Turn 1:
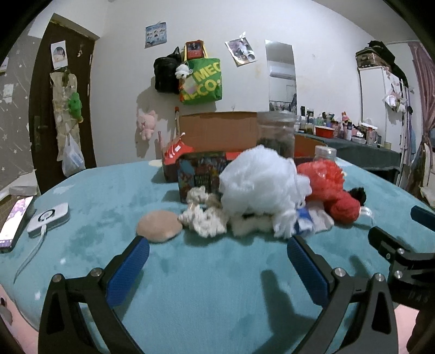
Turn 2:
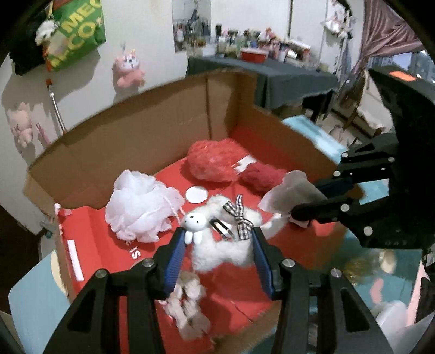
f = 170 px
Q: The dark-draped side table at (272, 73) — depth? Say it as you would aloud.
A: sixty centimetres
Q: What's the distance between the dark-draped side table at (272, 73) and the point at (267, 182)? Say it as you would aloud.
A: sixty-six centimetres
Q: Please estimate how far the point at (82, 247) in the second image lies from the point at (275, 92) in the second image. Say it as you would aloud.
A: eighty-five centimetres
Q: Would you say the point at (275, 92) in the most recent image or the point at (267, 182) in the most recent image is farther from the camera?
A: the point at (275, 92) in the most recent image
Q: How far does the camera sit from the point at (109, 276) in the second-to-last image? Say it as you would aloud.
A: six centimetres
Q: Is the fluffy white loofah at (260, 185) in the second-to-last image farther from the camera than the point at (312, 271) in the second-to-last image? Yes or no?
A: yes
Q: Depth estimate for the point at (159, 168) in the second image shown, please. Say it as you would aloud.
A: twenty-seven centimetres
